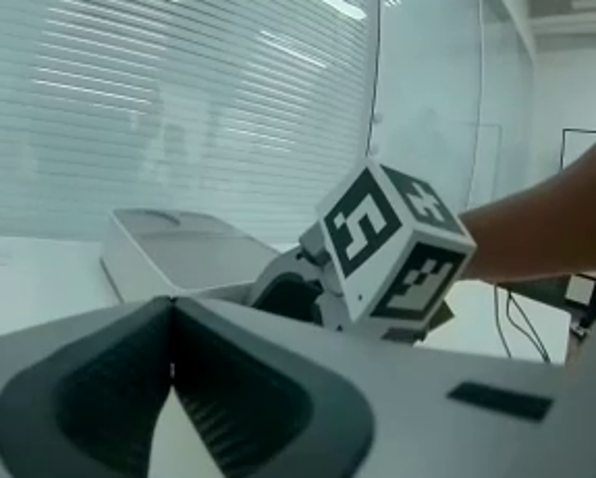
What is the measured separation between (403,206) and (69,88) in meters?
0.49

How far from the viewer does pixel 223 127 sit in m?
0.59

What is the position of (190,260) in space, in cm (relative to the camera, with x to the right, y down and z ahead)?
(-11.2, 2.7, 33.3)

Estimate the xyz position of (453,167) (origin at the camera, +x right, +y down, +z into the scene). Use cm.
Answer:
(72.0, -28.5, 147.5)

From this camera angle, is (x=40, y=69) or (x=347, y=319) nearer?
(x=347, y=319)

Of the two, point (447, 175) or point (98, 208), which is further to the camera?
point (447, 175)

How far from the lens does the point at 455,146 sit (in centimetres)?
144.7

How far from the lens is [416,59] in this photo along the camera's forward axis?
3.437 feet

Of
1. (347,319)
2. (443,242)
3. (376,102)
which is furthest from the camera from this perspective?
(376,102)

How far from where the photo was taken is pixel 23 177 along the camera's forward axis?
0.36 m

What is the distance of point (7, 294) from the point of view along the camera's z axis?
0.26 metres

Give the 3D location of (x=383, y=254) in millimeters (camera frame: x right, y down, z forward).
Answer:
(47, 9, 189)

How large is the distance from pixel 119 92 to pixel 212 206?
0.987 ft

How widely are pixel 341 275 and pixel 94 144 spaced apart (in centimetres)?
44.8

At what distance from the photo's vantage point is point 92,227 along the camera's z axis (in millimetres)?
472

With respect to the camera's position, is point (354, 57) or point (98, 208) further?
point (354, 57)

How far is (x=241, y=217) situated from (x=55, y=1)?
571 millimetres

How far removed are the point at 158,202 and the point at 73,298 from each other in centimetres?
27.9

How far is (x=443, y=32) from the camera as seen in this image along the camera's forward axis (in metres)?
1.19

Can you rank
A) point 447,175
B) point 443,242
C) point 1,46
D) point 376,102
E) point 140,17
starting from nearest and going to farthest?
point 443,242
point 1,46
point 140,17
point 376,102
point 447,175

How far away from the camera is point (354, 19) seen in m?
0.78

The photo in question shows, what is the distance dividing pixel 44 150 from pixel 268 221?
0.51 meters

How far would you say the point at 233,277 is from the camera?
0.33m
